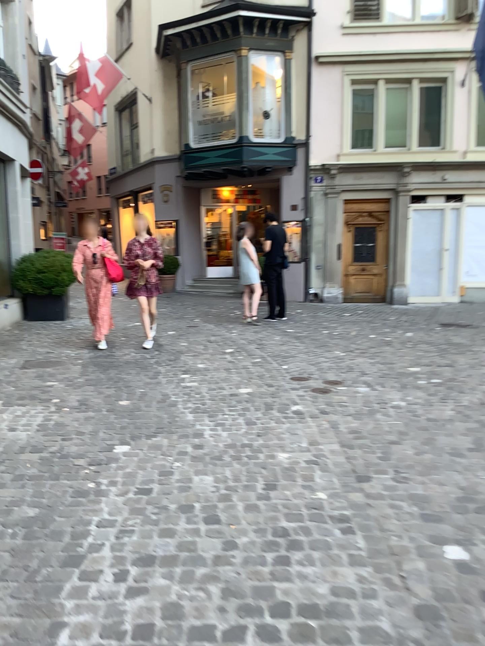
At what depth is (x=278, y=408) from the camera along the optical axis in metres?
4.27

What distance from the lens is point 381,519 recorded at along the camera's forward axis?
2.55 m

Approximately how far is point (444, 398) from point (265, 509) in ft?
7.93

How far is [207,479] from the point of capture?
2.98m

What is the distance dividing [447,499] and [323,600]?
106cm

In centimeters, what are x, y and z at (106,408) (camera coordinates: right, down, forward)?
(-106, 73, 420)

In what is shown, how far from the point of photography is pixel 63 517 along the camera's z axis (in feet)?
8.34

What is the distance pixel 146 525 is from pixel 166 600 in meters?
0.54

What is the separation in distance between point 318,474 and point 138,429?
1.36m

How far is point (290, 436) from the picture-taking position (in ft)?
12.0

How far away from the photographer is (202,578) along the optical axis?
2.11m

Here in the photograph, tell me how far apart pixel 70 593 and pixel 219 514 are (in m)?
0.80

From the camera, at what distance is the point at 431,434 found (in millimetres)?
3656

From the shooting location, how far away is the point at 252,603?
1964 millimetres

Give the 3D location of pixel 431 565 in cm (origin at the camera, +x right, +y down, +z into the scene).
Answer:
(78, 102, 218)

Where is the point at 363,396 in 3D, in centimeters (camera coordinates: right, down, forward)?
(105, 69, 460)

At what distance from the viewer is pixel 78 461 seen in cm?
318
